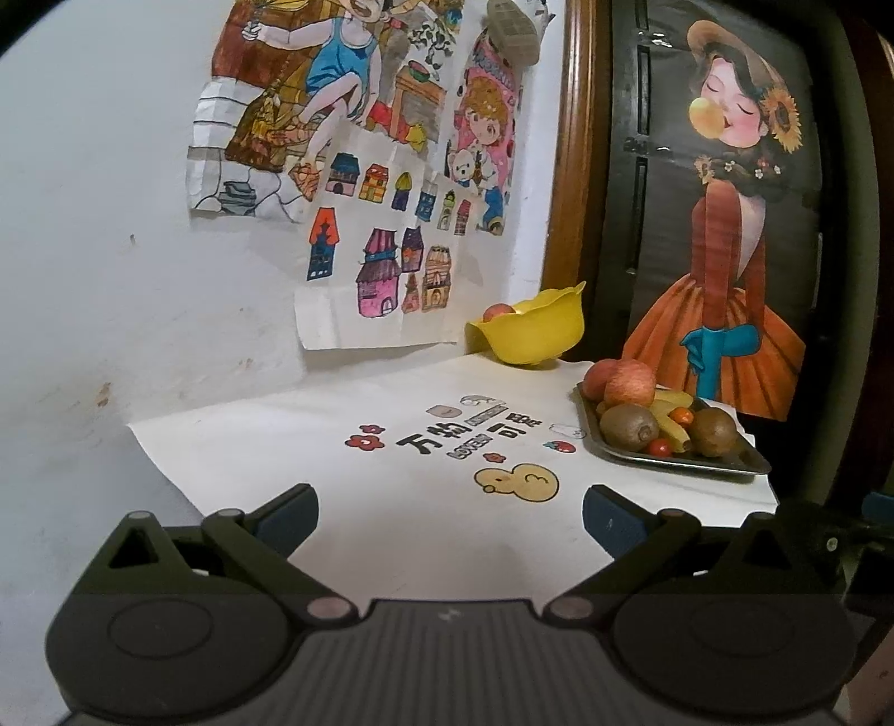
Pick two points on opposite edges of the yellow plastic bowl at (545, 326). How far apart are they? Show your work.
Actual size ≈ 16.8 cm
Edge pixels: (492, 349), (581, 309)
Size in pixels = √((581 − 492)² + (349 − 309)²) = 98 px
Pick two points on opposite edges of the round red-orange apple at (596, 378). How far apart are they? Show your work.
Actual size ≈ 5.4 cm
Edge pixels: (588, 399), (605, 359)
Size in pixels = √((605 − 588)² + (399 − 359)²) = 43 px
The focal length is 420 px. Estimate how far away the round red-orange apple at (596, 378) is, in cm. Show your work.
Distance from the camera = focal length × actual size ÷ size in pixels = 420 × 5.4 ÷ 43 = 52.7 cm
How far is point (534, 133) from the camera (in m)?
0.790
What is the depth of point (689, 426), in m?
0.389
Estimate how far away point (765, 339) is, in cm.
91.6
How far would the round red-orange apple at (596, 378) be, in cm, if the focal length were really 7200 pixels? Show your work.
Distance from the camera = focal length × actual size ÷ size in pixels = 7200 × 5.4 ÷ 43 = 904.2 cm
